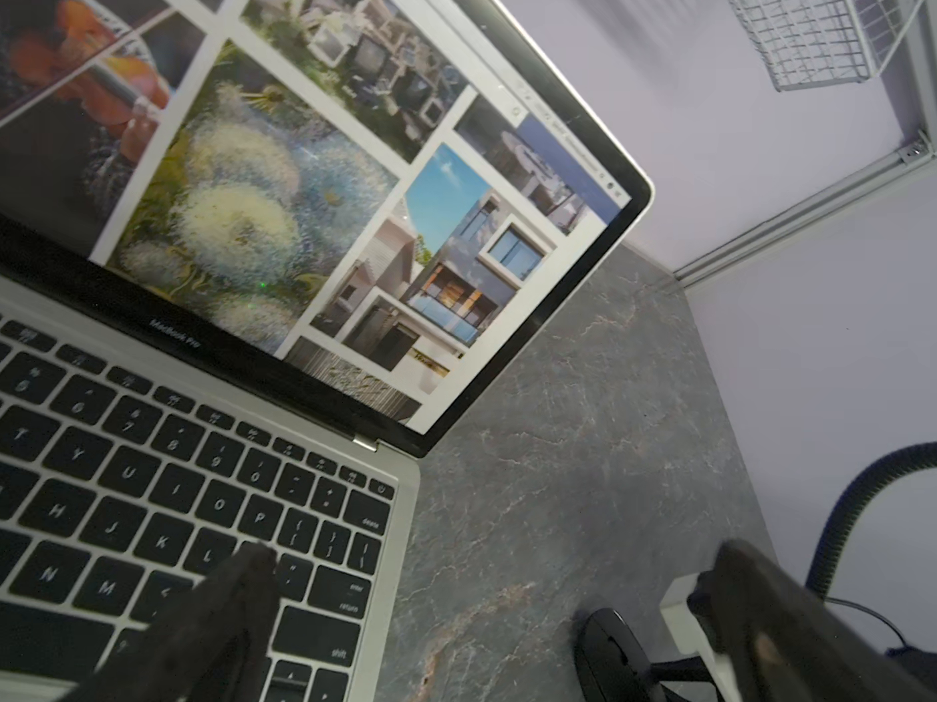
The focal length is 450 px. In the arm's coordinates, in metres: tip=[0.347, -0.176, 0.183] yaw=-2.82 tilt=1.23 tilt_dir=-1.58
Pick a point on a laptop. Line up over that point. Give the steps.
Laptop: at (233, 190)
Going straight down, the gripper lands at: (224, 619)
Offset right in the image ≈ -0.067 m
Offset up in the image ≈ 0.141 m
Image right, in the arm's axes = (cos(yaw), sin(yaw)) = (cos(-2.82), sin(-2.82)) = (-0.949, -0.316)
Image up, in the arm's axes = (-sin(yaw), cos(yaw)) = (0.316, -0.949)
Move = offset right × image right + offset up × image up = -0.067 × (-0.949, -0.316) + 0.141 × (0.316, -0.949) = (0.108, -0.113) m
Target = tip + move = (0.347, -0.176) + (0.108, -0.113) = (0.455, -0.289) m
Length of the move = √(0.108² + (-0.113)²) = 0.156 m
Already lined up (within 0.02 m)? 0.156 ≥ 0.02, so no
